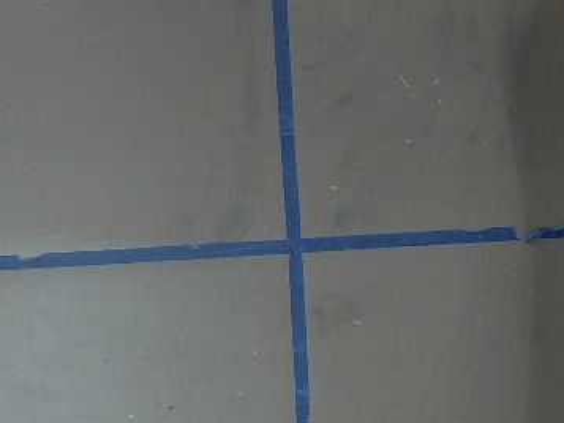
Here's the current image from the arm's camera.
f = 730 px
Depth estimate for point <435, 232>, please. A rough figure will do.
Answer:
20 in
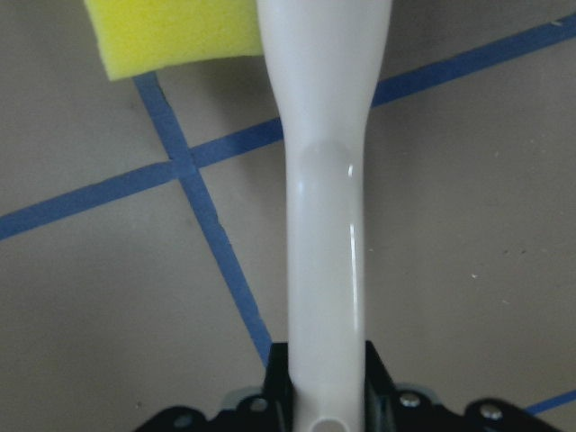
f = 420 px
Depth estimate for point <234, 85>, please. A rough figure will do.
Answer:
7 in
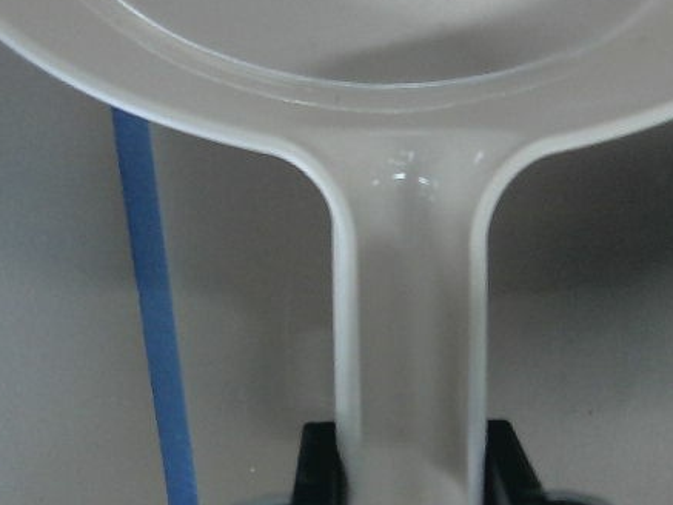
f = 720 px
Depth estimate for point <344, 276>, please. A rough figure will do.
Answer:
6 in
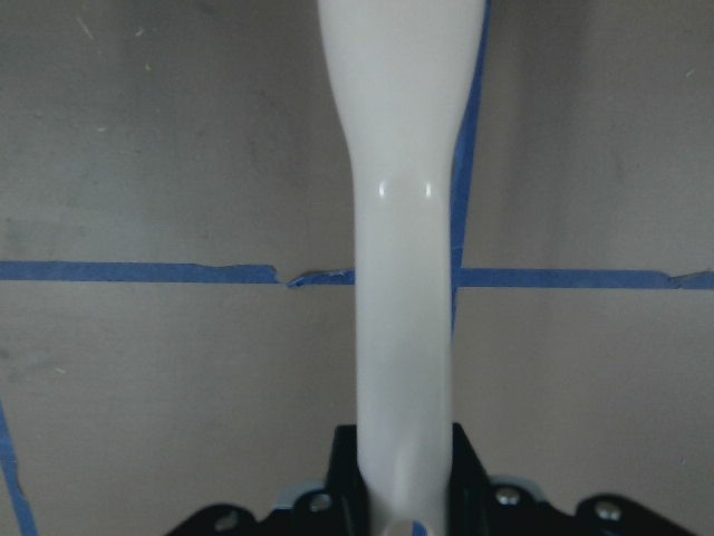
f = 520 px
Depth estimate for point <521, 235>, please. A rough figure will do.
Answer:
10 in
